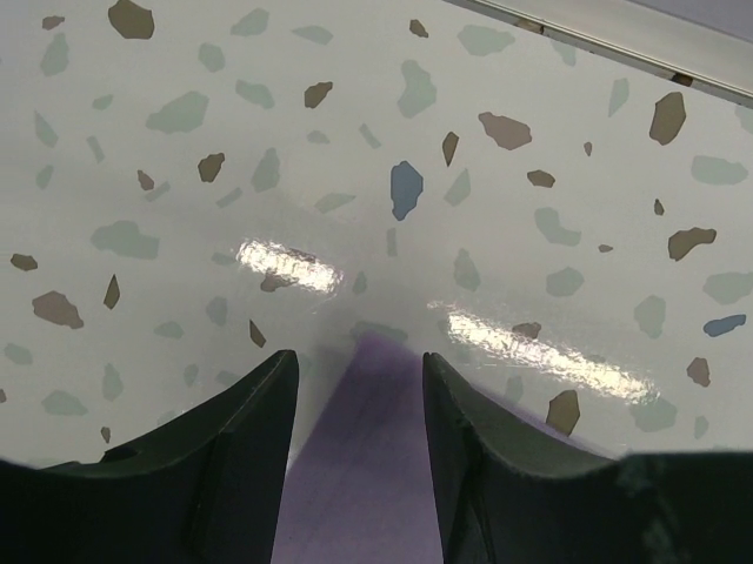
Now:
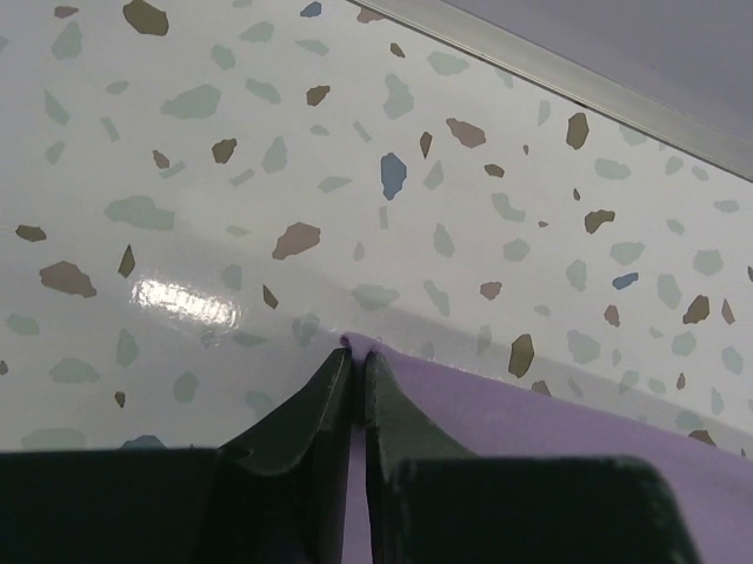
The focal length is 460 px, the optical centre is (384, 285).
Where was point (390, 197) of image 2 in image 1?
[400, 217]
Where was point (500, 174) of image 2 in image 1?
[549, 183]
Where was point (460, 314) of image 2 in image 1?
[483, 362]
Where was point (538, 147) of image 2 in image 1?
[606, 144]
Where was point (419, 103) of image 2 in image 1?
[444, 96]
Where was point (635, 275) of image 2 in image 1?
[742, 318]
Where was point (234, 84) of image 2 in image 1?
[223, 88]
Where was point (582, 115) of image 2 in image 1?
[678, 96]
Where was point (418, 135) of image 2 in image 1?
[440, 137]
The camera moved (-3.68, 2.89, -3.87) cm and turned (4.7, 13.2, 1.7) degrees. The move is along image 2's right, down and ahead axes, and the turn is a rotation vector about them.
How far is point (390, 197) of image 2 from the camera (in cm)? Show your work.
In image 1: (400, 217)
Lens distortion: small
Corrected for the turn = (400, 217) rotated by (-4.7, -13.2, -1.7) degrees = (292, 256)
Disparity in x = 292 - 390 = -98 px
Pixels from centre = 292 - 384 = -92 px
Depth = (focal length × move right - pixels from centre × move ahead) / disparity = (460 × (-3.68) - (-92) × (-3.87)) / (-98) = (-1692.8 - 356.04) / (-98) = -2048.84 / (-98) = 20.9 cm
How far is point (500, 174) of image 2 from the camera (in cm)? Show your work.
In image 1: (549, 183)
Lens distortion: small
Corrected for the turn = (549, 183) rotated by (-4.7, -13.2, -1.7) degrees = (433, 223)
Disparity in x = 433 - 500 = -67 px
Pixels from centre = 433 - 384 = 49 px
Depth = (focal length × move right - pixels from centre × move ahead) / disparity = (460 × (-3.68) - 49 × (-3.87)) / (-67) = (-1692.8 - (-189.63)) / (-67) = -1503.17 / (-67) = 22.4 cm
